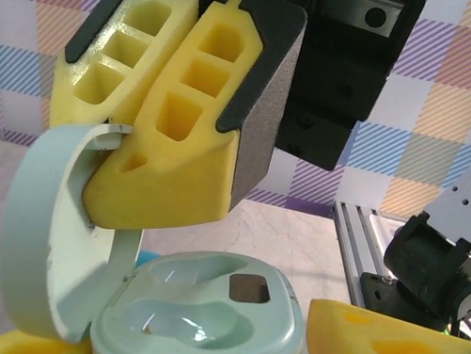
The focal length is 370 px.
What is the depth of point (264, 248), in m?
0.55
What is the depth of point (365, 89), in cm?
12.2
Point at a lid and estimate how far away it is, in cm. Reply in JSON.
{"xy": [64, 265], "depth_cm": 7.0}
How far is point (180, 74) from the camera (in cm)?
8.9
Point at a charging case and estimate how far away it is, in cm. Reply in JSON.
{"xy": [194, 328], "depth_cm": 6.4}
